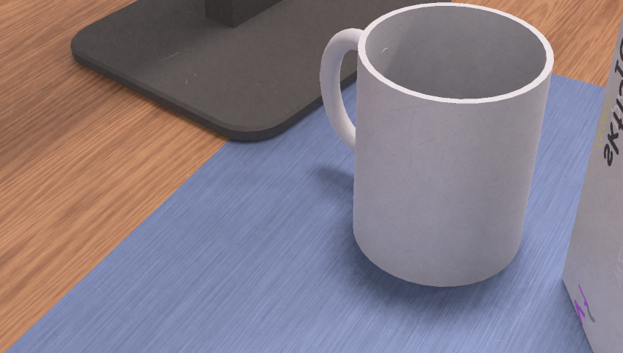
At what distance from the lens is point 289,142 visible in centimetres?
50.6

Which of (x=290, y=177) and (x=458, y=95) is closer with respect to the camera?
(x=458, y=95)

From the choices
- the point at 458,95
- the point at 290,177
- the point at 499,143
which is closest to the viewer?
the point at 499,143

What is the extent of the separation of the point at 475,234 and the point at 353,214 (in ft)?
0.22

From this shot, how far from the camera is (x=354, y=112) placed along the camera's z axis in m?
0.53

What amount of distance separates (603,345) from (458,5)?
16.3 centimetres

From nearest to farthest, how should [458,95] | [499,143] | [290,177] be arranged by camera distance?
[499,143]
[458,95]
[290,177]

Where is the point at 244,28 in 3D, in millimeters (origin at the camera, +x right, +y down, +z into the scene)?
(-43, -96, 585)

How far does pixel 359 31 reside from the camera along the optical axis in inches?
16.67

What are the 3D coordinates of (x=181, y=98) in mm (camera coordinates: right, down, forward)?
(-75, -45, 522)

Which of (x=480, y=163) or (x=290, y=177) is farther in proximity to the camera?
(x=290, y=177)

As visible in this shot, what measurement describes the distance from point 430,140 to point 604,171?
70mm

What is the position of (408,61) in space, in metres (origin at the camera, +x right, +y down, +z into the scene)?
(0.046, -0.055, 0.431)

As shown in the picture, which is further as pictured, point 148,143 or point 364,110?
point 148,143

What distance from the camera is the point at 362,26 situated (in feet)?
1.92

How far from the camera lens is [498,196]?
0.39 m

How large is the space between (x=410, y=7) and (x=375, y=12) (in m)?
0.19

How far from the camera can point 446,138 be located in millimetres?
366

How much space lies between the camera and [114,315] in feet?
1.33

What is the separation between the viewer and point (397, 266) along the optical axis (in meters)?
0.42

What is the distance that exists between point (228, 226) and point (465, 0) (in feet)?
0.91

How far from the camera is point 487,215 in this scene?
1.295ft

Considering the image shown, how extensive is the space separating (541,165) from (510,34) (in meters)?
0.10
